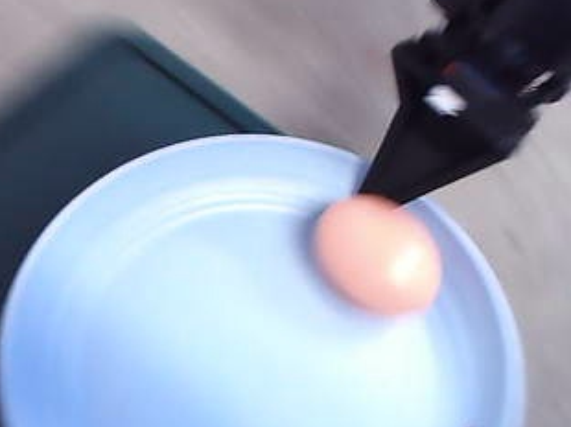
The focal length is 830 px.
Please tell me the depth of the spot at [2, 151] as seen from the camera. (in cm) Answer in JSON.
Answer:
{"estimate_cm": 44.3}
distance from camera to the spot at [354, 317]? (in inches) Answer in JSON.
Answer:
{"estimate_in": 14.3}
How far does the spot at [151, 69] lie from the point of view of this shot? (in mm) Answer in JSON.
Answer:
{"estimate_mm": 488}
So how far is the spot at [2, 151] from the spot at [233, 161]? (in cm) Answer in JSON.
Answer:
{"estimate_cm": 14.1}
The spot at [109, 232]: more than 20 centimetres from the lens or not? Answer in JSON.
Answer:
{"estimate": true}
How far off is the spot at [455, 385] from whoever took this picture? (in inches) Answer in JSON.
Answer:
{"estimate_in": 14.2}
